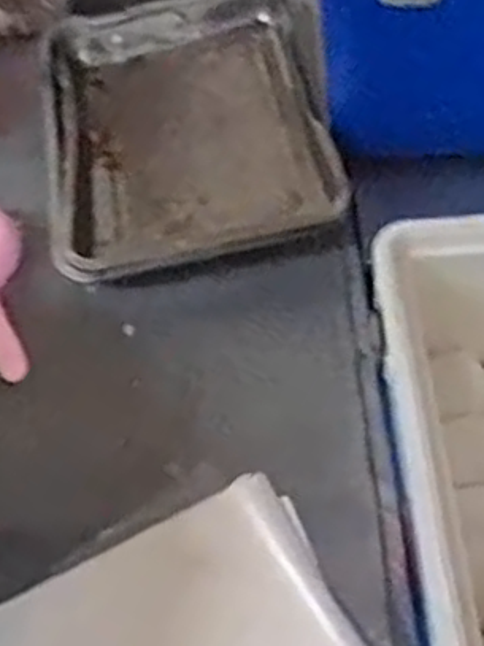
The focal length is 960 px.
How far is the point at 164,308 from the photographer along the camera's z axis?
36.76 inches

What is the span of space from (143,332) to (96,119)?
11.22 inches

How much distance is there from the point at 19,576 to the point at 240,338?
0.901ft

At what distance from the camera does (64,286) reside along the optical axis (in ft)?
3.061

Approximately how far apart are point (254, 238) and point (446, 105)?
0.237 m

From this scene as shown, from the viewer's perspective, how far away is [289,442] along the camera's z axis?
0.871 metres

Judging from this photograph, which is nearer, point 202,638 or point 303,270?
point 202,638

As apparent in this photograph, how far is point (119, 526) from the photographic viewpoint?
842mm

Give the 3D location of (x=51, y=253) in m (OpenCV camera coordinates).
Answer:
(-0.183, -0.069, 0.935)

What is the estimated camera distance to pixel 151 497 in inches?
34.31

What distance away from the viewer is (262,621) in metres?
0.785

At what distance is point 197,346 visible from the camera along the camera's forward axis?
91.9cm

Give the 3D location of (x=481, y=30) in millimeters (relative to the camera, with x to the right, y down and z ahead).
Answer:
(219, -266, 841)

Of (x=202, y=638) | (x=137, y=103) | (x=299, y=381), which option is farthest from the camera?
(x=137, y=103)

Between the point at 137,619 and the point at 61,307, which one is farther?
the point at 61,307

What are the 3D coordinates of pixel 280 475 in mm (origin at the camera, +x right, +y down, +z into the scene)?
(34, 128, 856)

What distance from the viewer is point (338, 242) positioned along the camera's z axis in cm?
93.6

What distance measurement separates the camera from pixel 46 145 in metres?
1.036

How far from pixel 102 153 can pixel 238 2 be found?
0.855 feet

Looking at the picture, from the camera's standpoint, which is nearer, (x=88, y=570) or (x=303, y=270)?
(x=88, y=570)

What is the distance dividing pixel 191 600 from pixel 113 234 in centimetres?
35.9

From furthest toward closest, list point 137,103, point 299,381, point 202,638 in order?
point 137,103 → point 299,381 → point 202,638

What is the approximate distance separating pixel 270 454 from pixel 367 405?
9.5 cm
